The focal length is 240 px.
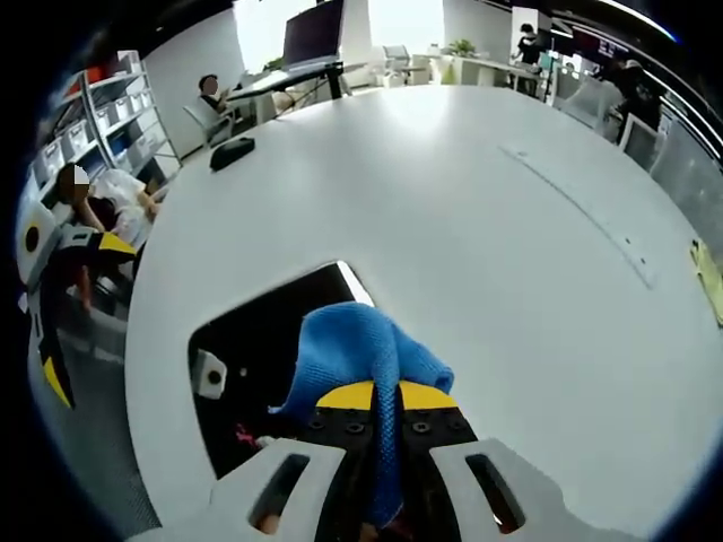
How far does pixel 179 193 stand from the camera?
13.04 inches

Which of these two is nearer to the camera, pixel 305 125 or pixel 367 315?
pixel 367 315

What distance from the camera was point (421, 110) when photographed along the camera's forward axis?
0.399m

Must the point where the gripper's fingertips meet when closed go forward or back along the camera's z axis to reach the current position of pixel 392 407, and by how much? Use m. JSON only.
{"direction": "back", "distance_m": 0.035}

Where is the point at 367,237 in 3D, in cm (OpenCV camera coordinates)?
(-0.8, -3.3, 20.0)

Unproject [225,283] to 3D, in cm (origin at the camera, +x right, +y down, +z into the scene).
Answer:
(-13.9, 0.7, 18.7)

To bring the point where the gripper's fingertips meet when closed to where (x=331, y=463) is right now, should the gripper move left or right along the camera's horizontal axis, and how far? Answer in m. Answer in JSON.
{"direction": "left", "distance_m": 0.024}

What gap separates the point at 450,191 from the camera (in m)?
0.228

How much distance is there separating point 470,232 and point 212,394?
9.66 inches

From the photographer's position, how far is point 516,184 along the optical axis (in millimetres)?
232

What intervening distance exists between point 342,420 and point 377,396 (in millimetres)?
26

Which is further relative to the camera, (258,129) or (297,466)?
(258,129)

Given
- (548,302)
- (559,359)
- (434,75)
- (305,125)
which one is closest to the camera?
(559,359)

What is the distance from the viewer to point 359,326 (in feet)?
0.411

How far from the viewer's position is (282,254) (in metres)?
0.199

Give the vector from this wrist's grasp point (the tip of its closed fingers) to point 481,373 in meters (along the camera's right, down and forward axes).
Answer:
(0.054, 0.005, 0.002)

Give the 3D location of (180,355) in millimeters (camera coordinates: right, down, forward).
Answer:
(-175, 70, 150)

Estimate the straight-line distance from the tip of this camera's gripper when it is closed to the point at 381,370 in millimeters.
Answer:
25

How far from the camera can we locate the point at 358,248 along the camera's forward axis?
194 mm

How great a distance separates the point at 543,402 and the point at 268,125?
2.236 ft

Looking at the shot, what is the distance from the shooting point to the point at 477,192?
0.740ft

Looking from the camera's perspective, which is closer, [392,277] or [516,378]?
[516,378]

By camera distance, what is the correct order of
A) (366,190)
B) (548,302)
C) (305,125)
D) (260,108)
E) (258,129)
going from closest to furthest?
(548,302) → (366,190) → (305,125) → (258,129) → (260,108)

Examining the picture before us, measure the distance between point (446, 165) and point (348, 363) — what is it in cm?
24.9

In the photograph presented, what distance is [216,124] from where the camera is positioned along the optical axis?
150.1cm

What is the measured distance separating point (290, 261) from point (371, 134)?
25.8 cm

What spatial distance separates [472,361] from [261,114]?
221.1cm
